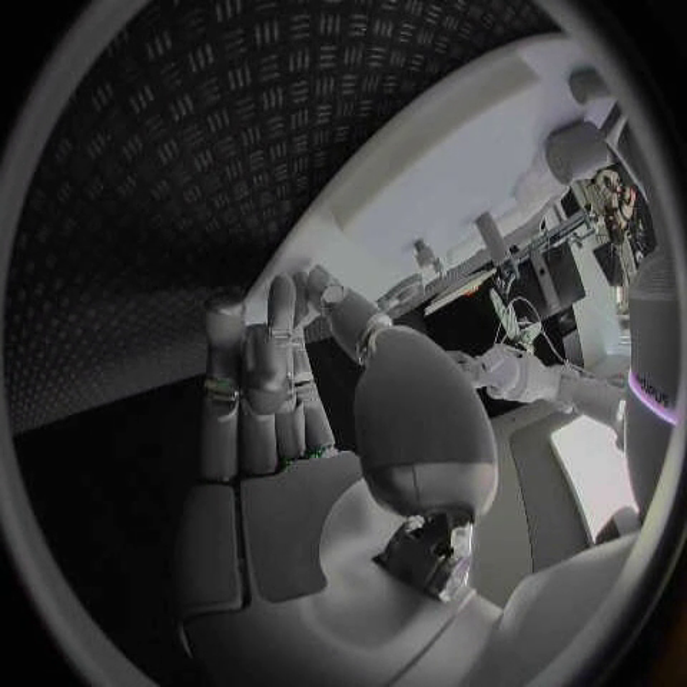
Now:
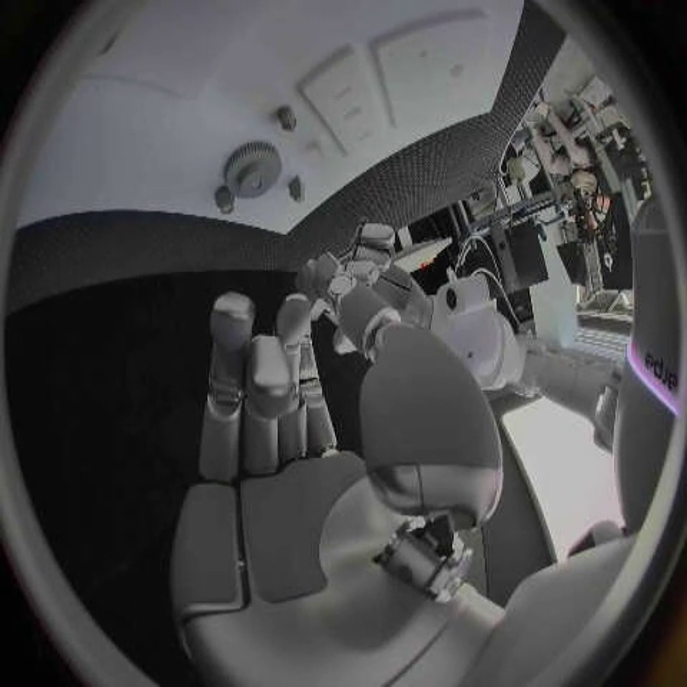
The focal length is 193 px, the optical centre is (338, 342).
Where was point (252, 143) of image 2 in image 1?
[413, 275]
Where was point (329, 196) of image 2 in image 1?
[428, 282]
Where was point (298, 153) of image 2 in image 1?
[428, 272]
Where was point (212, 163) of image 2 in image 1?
[389, 287]
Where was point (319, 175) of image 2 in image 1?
[431, 276]
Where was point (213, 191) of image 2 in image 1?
[378, 298]
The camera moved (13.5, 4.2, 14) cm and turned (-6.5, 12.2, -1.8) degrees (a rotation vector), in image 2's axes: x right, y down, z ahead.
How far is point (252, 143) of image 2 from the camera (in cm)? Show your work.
Match in image 1: (413, 275)
Lens distortion: too large to triangulate
Depth ≈ 13.2 cm
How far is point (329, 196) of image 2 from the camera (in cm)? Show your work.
Match in image 1: (428, 282)
Lens distortion: too large to triangulate
Depth ≈ 28.4 cm
